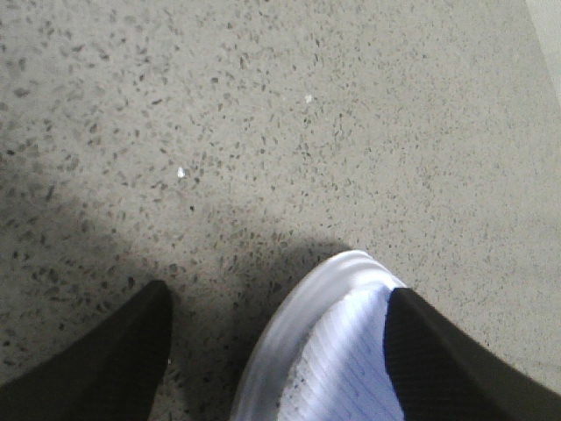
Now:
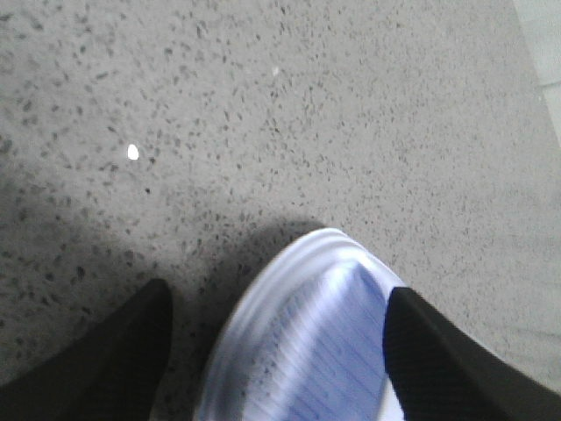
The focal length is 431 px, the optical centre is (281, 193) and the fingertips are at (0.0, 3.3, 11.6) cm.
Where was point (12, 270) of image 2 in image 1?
[73, 277]
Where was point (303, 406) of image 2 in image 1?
out of view
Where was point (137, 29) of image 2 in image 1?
[188, 60]
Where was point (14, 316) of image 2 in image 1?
[72, 320]
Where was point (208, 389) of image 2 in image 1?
[243, 400]
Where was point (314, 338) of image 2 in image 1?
[339, 357]
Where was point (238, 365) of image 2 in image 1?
[273, 377]
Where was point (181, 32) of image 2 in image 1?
[226, 63]
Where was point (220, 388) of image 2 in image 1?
[256, 400]
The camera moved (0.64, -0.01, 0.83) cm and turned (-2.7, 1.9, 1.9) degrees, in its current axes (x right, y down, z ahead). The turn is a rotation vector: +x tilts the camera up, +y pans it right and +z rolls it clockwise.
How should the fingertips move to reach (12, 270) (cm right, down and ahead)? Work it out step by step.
Match in image 1: (73, 277)
Lens distortion: small
Corrected for the turn = (73, 277) rotated by (2.7, -1.9, -1.9) degrees = (60, 264)
Disparity in x = 60 − 12 = 48 px
Pixels from centre = 60 − 281 = -221 px
Depth = (focal length × move right − pixels from centre × move ahead) / disparity = (431 × 0.64 − (-221) × 0.83) / 48 = (275.84 − (-183.43)) / 48 = 459.27 / 48 = 9.6 cm
Right of the camera = (x − centre x) × depth / focal length = (12 − 281) × 9.6 / 431 = -6.0 cm
Down from the camera = (y − centre y) × depth / focal length = (270 − 193) × 9.6 / 431 = 1.7 cm
Offset = (right, down, depth) − fingertips = (-6.0, 1.7, 9.6) − (0.0, 3.3, 11.6) = (-6.0, -1.6, -2.0) cm
Is that point where the fingertips would close? no
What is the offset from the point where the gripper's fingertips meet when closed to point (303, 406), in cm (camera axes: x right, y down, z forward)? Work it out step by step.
Match in image 1: out of view, so can't triangulate
Estimated depth ≈ 14.0 cm
Right of the camera = (x − centre x) × depth / focal length = (303 − 281) × 14.0 / 431 = 0.7 cm
Down from the camera = (y − centre y) × depth / focal length = (406 − 193) × 14.0 / 431 = 6.9 cm
Offset = (right, down, depth) − fingertips = (0.7, 6.9, 14.0) − (0.0, 3.3, 11.6) = (0.7, 3.6, 2.4) cm
Is that point where the fingertips would close? no
